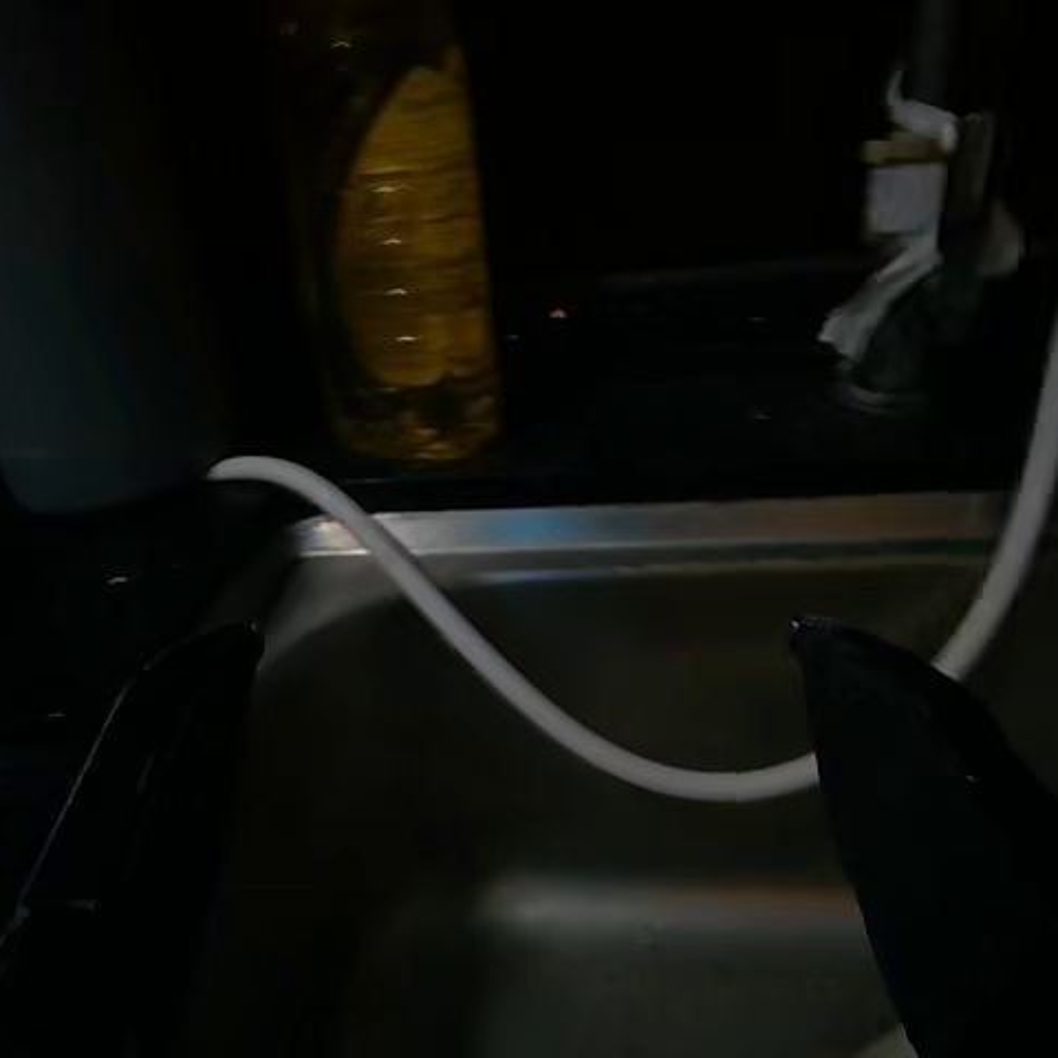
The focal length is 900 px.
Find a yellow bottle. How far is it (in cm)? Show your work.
Position in the image: (393, 232)
Edge pixels: (306, 242), (479, 223)
Apparent size = sqrt((479 - 306)^2 + (242 - 223)^2) = 174 px
Physical size ≈ 7.8 cm
Depth = focal length * physical size / apparent size = 900 * 7.8 / 174 = 40.3 cm
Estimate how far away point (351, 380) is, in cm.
42.3
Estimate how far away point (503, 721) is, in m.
0.389
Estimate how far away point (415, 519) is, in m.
0.396
